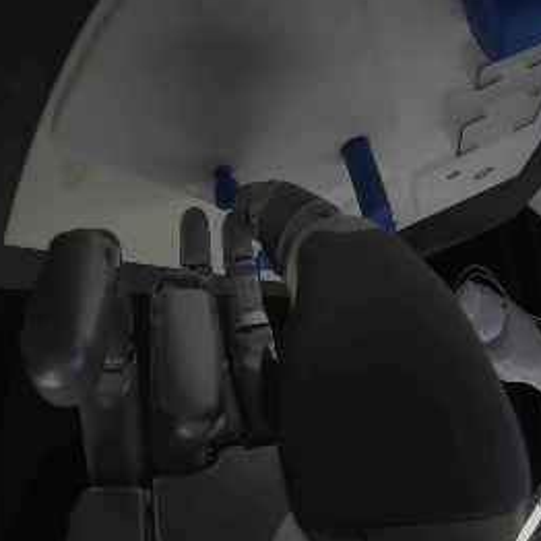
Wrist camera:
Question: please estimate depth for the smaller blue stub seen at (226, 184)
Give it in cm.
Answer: Approx. 13.2 cm

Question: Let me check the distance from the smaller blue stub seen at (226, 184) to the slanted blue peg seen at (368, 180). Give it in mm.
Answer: Approx. 72 mm

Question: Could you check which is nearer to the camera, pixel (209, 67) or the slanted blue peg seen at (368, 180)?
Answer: Pixel (209, 67)

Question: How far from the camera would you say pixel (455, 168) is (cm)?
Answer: Approx. 21.0 cm

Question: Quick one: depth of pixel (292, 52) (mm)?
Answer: Approx. 86 mm

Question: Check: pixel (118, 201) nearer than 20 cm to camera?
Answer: Yes

